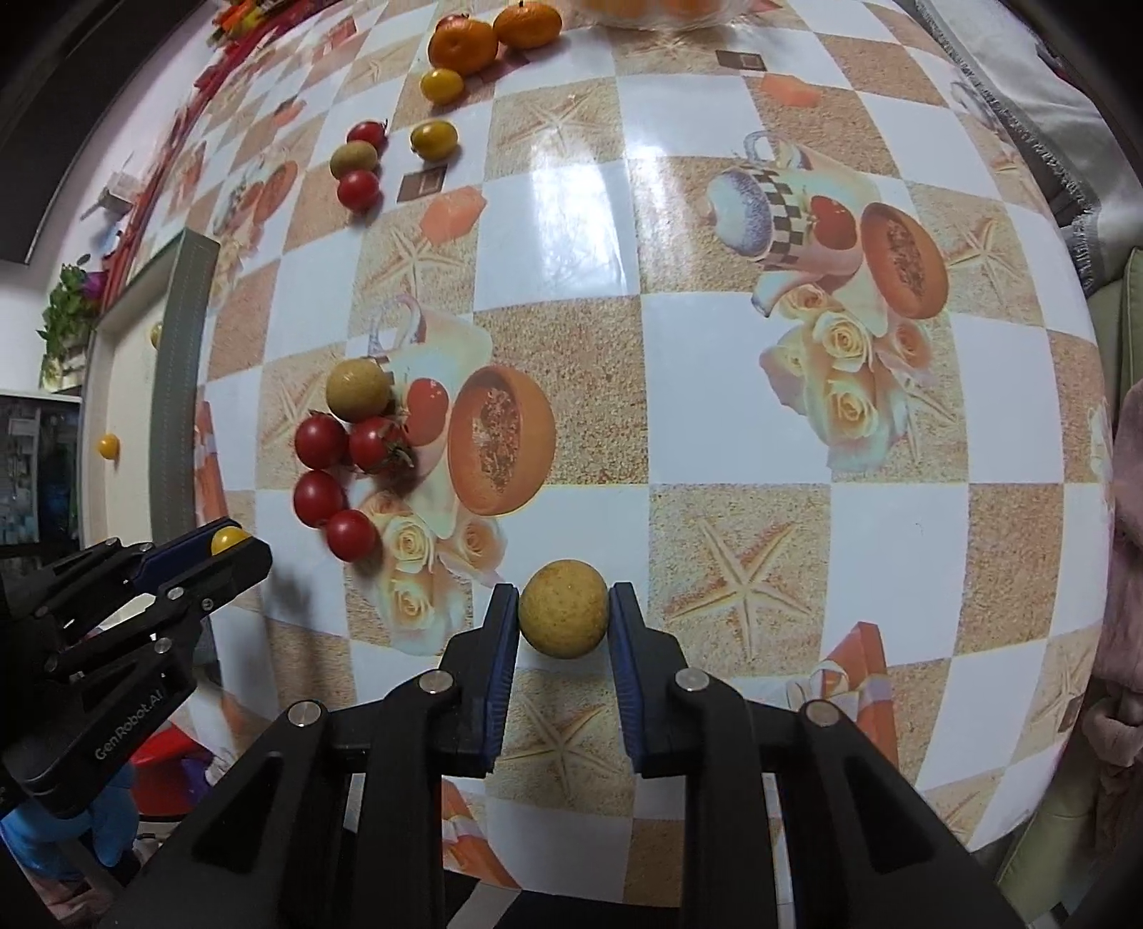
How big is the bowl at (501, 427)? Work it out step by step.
Physical size ≈ 5.3 cm
Opposite edges: (501, 366), (501, 514)
Size in the image = 514 − 366 = 148 px
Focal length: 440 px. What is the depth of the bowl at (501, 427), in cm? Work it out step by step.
Distance from the camera = focal length × physical size / size in the image = 440 × 5.3 / 148 = 15.8 cm
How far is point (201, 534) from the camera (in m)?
0.141
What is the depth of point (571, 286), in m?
0.148
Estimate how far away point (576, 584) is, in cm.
11.2
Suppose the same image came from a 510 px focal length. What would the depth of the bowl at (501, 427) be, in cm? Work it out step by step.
Distance from the camera = focal length × physical size / size in the image = 510 × 5.3 / 148 = 18.3 cm
